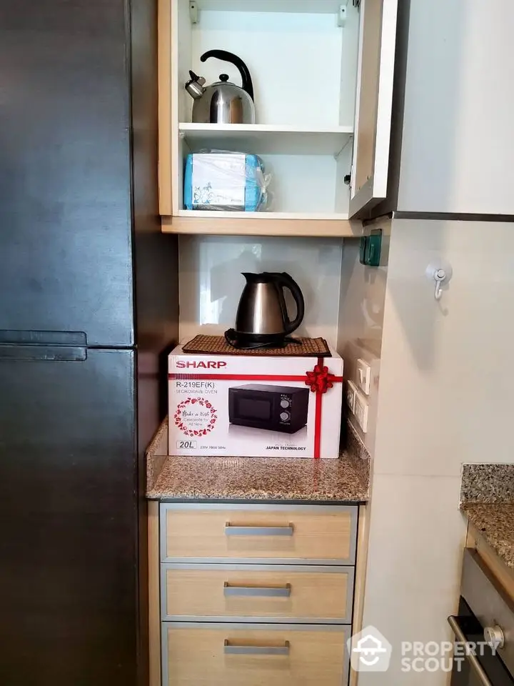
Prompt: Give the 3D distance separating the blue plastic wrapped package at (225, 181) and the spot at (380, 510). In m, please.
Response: 0.95

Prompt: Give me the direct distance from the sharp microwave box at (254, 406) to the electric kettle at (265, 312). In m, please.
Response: 0.28

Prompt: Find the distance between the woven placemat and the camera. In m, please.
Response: 1.69

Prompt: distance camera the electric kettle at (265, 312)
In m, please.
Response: 1.76

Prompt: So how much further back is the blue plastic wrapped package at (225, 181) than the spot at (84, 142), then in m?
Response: 0.32

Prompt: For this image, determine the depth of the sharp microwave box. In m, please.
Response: 1.66

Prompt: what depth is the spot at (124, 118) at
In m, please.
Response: 1.31

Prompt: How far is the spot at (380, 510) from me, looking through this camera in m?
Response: 1.48

